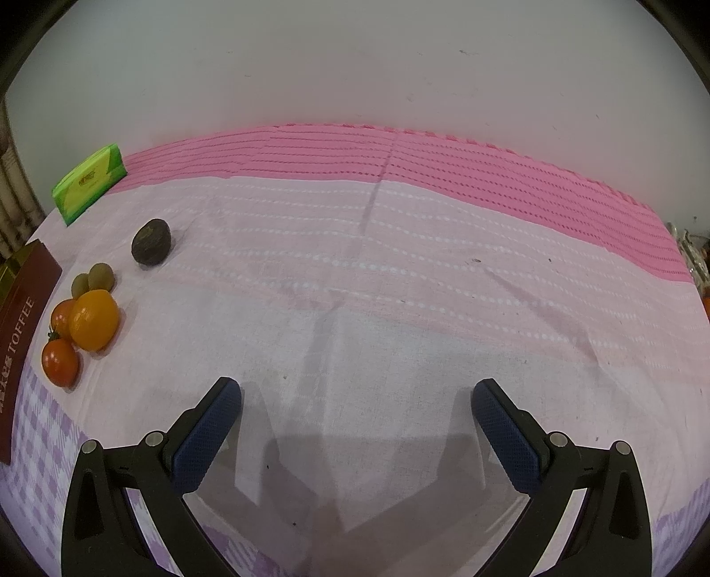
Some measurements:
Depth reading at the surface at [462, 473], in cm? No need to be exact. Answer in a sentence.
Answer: The surface at [462, 473] sits 9 cm from the camera.
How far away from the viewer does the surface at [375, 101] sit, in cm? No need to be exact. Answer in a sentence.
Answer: The surface at [375, 101] sits 27 cm from the camera.
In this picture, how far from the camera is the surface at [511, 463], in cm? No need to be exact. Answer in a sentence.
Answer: In camera coordinates, the surface at [511, 463] has a depth of 7 cm.
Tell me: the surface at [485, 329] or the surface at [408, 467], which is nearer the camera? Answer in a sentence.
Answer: Checking the surface at [485, 329] against the surface at [408, 467], the one with less depth is the surface at [408, 467].
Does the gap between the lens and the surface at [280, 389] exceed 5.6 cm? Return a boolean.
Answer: true
